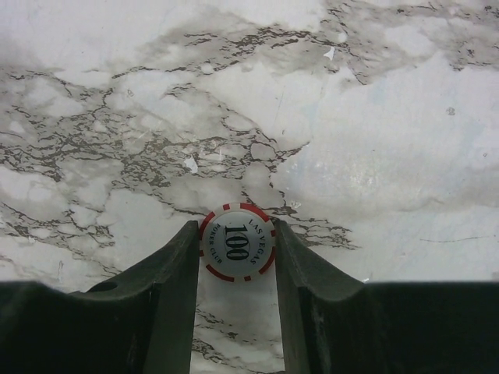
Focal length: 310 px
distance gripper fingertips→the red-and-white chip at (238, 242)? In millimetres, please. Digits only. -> 7
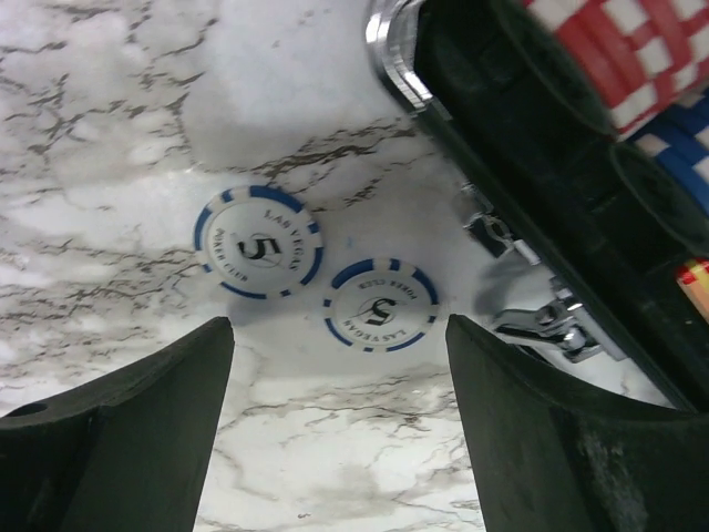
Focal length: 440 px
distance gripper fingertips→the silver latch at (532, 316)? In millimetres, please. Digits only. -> 62
